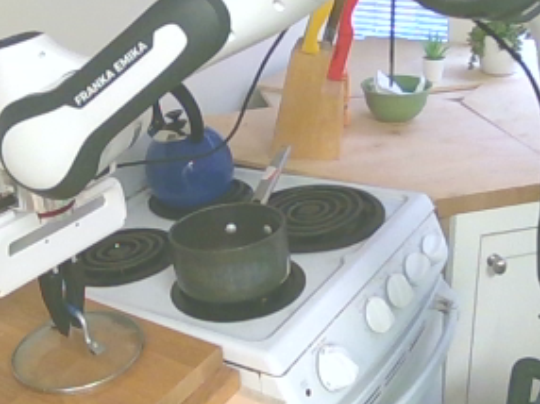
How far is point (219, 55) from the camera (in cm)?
63.6
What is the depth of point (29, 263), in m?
0.826
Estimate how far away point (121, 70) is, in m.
0.632
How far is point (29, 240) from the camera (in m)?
0.824
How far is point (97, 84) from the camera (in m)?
0.640
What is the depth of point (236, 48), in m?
0.641
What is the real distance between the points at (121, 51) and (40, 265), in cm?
31.1
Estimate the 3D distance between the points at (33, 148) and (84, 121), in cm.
5.2
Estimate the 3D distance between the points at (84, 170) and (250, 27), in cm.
19.3
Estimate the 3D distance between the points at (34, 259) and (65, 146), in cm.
21.6
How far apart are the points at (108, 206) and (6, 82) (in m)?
0.211
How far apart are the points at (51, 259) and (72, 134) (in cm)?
23.7
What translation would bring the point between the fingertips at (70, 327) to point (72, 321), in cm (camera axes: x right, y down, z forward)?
0.5, -0.9, -1.4
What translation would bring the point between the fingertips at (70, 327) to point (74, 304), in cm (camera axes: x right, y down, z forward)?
0.8, -3.0, -1.6
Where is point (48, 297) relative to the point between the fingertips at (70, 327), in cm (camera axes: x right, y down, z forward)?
-2.0, -4.0, -3.0
